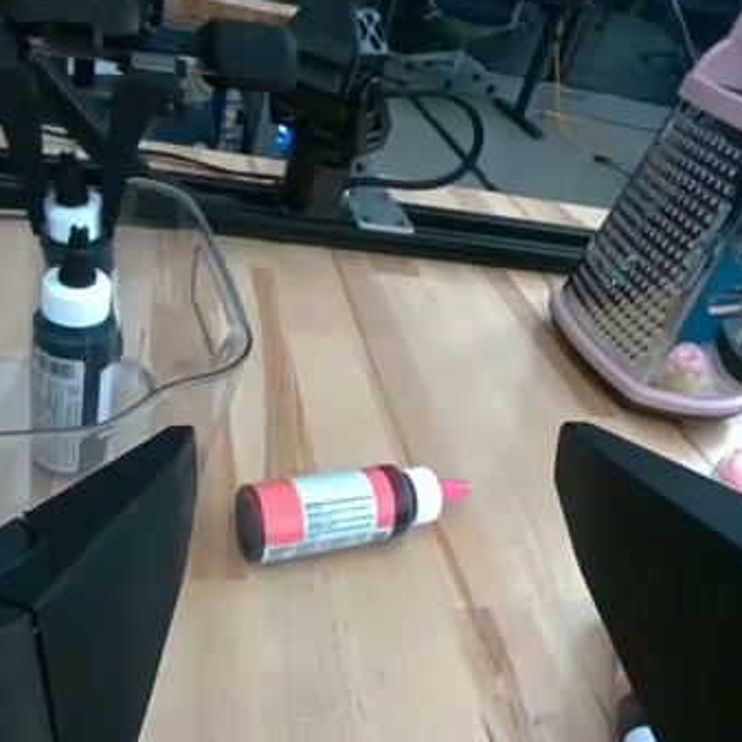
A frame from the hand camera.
- Where is the bottle at (323, 512) left-right relative to the gripper fingers, and how far?
- Left: 1.3 cm.
- As the gripper's camera sees it, which way, up or down, to aim at the bottle at (323, 512)?
- Down.
- How much farther forward along the approach axis is the bottle at (323, 512) than the fingertips?
- About 16.9 cm.
